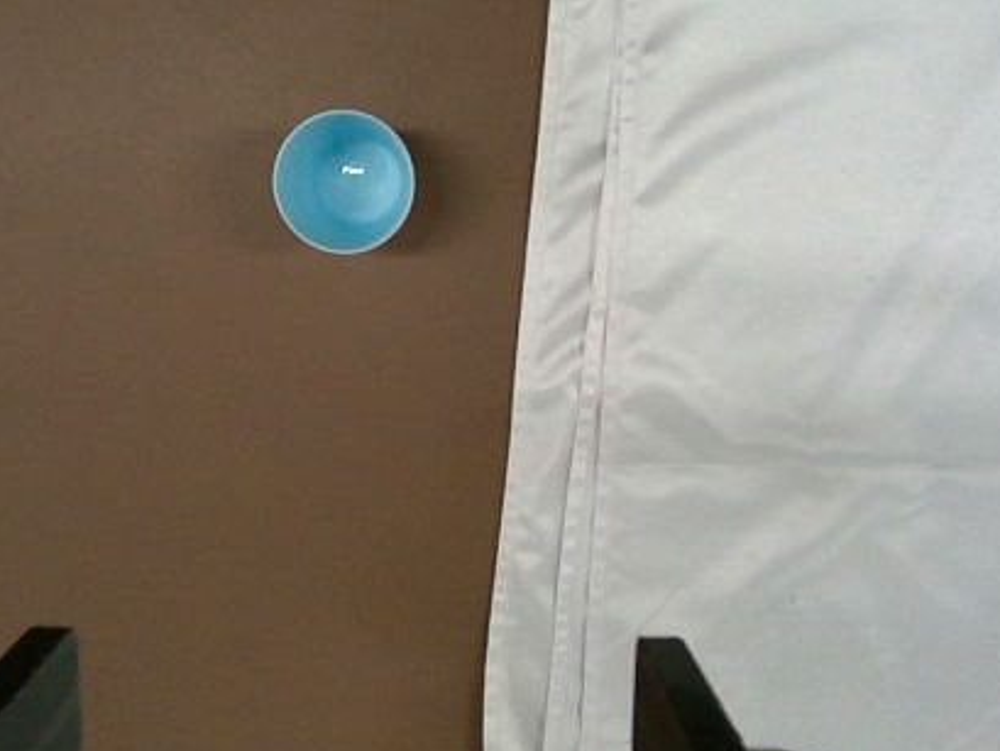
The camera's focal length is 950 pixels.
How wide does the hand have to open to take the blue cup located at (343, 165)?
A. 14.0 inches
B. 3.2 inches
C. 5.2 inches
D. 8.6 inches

B.

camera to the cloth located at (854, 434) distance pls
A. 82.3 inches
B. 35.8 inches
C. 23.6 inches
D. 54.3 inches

C.

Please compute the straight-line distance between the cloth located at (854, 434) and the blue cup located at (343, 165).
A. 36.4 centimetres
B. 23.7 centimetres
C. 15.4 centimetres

A.

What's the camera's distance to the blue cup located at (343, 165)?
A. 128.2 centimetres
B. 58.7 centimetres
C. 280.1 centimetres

B.

